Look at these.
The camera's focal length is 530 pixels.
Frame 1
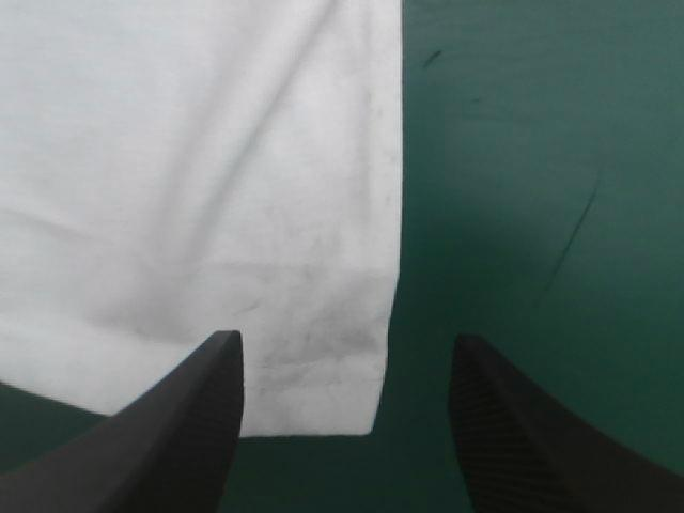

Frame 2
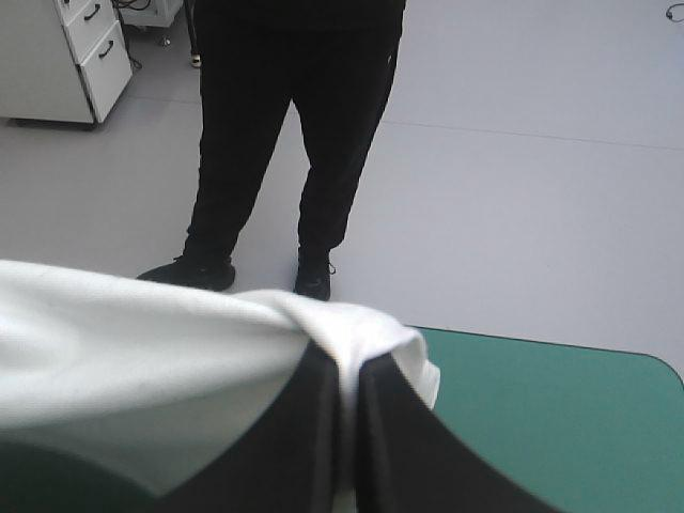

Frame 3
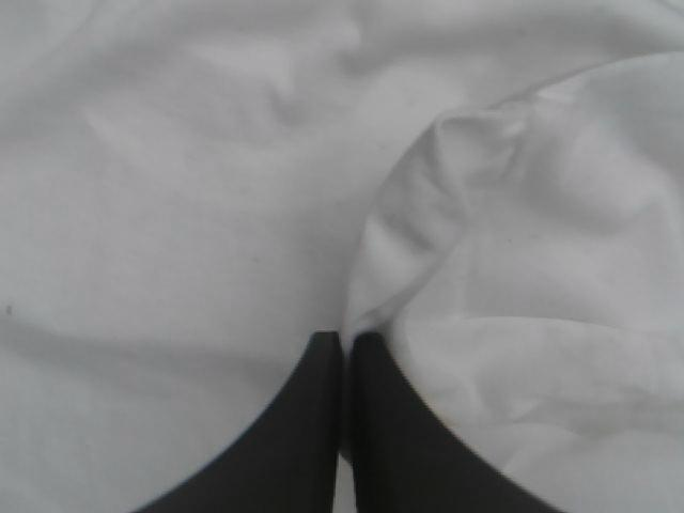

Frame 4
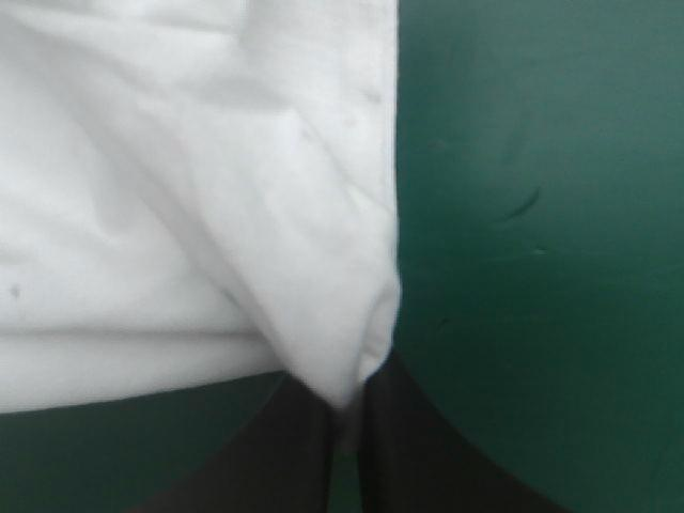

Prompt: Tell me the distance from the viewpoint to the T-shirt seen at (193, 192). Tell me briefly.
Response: 0.106 m or so.

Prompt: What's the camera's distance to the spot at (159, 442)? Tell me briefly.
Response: Around 0.139 m.

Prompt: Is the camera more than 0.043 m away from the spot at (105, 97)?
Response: yes

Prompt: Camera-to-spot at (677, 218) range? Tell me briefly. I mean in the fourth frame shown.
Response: Roughly 0.106 m from the viewpoint.

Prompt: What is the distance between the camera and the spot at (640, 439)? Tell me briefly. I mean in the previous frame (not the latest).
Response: About 0.158 m.

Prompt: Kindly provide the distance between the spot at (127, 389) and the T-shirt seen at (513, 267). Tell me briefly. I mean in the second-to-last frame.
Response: Just about 0.150 m.

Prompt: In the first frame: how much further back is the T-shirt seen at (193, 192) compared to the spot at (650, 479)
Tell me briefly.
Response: The T-shirt seen at (193, 192) is farther by 0.094 m.

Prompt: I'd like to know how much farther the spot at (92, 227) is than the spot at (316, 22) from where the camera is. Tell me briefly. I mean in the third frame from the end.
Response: Around 0.913 m deeper.

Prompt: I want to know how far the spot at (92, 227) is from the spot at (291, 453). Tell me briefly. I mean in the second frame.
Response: Close to 1.892 m.

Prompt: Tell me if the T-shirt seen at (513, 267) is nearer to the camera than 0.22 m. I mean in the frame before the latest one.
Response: yes

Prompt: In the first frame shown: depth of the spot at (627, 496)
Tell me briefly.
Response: Roughly 0.063 m.

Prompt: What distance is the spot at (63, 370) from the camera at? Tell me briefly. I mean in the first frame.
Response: The camera is 0.177 m from the spot at (63, 370).

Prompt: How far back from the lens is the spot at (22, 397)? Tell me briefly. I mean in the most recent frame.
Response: Maybe 0.128 m.

